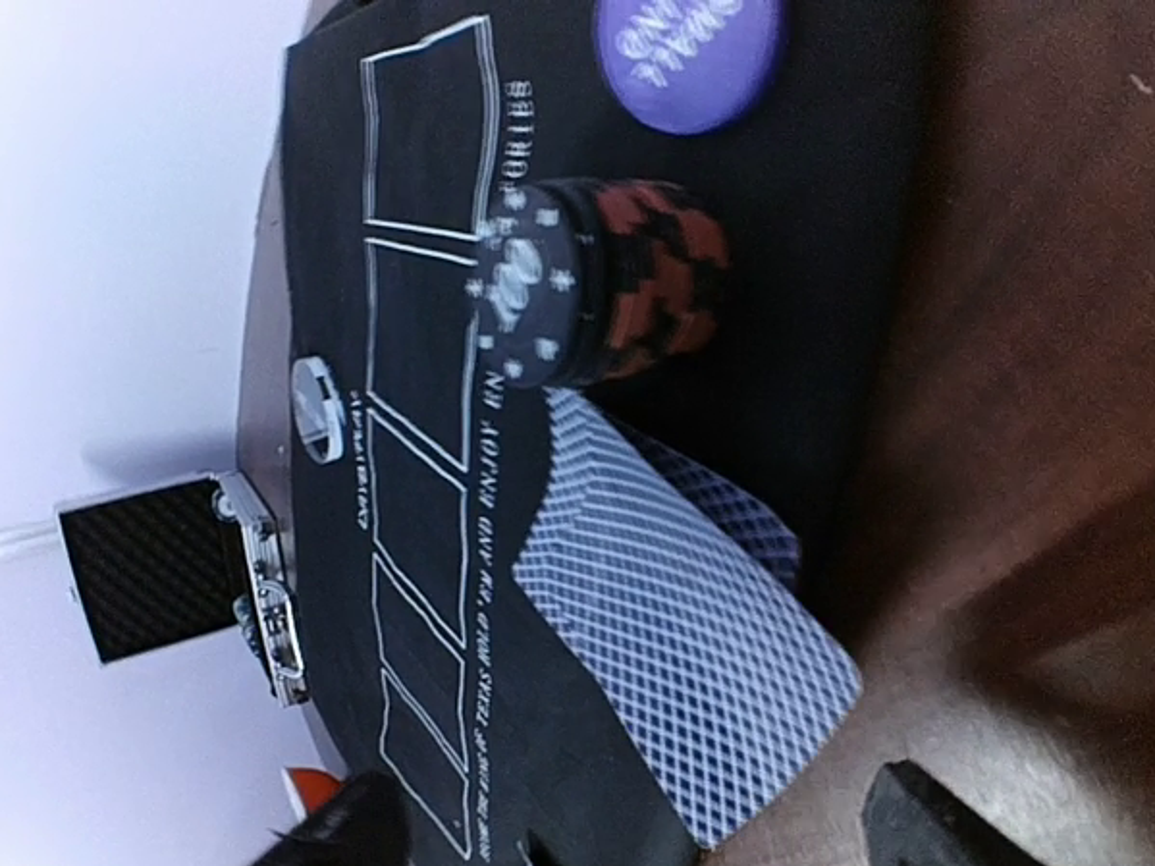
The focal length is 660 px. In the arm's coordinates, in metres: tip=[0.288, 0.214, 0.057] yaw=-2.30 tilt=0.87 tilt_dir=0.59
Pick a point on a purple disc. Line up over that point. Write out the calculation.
Purple disc: pixel (687, 66)
Spot straight below the gripper: (750, 738)
Error right in the image ≈ -0.026 m
Error up in the image ≈ 0.123 m
Image right, in the arm's axes = (cos(yaw), sin(yaw)) = (cos(-2.30), sin(-2.30)) = (-0.666, -0.746)
Image up, in the arm's axes = (-sin(yaw), cos(yaw)) = (0.746, -0.666)
Move = error right × image right + error up × image up = -0.026 × (-0.666, -0.746) + 0.123 × (0.746, -0.666) = (0.109, -0.063) m
Target = tip + move = (0.288, 0.214) + (0.109, -0.063) = (0.397, 0.151) m
Distance to move = √(0.109² + (-0.063)²) = 0.126 m
Lined up already (within 0.02 m)? 0.126 ≥ 0.02, so no
